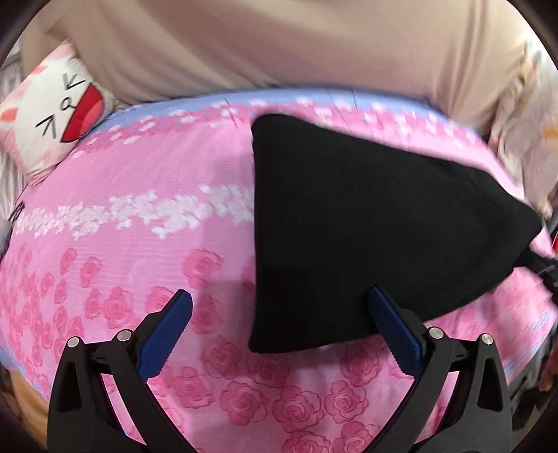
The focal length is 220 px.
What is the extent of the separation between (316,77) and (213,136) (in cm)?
30.7

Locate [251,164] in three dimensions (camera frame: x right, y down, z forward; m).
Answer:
(-0.033, -0.081, 0.266)

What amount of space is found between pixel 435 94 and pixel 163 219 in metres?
0.738

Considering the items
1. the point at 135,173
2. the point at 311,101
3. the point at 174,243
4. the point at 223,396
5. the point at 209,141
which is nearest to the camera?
the point at 223,396

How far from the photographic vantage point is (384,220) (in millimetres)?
156

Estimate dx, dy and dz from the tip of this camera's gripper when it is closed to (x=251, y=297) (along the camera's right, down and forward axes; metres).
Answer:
(-0.020, 0.020, 0.030)

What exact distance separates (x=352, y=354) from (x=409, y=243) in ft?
0.317

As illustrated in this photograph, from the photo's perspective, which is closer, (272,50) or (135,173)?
(135,173)

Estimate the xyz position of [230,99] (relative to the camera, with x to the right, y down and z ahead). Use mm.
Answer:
(-112, -304, 434)

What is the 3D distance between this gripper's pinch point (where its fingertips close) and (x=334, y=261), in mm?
40

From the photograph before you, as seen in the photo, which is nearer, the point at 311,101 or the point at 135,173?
the point at 135,173

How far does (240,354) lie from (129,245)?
158mm

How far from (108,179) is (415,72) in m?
0.709

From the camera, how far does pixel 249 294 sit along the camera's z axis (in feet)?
0.531

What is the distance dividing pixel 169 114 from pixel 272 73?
10.32 inches

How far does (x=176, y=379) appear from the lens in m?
0.114

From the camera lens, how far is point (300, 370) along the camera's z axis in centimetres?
12.5

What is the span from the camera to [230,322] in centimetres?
14.7

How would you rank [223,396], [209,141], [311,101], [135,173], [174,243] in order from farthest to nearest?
[311,101], [209,141], [135,173], [174,243], [223,396]

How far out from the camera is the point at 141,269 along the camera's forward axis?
17.1 centimetres

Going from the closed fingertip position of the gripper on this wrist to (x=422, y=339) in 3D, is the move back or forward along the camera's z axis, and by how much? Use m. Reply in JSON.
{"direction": "back", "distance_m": 0.070}

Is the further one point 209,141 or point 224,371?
point 209,141

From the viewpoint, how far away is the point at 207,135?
0.322 metres

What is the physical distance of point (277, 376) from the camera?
0.122 metres

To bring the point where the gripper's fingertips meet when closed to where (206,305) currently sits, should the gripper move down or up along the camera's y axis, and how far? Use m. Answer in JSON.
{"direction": "down", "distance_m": 0.027}

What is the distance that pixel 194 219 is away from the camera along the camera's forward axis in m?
0.209

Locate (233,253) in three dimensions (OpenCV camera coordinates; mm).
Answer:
(-39, 23, 185)
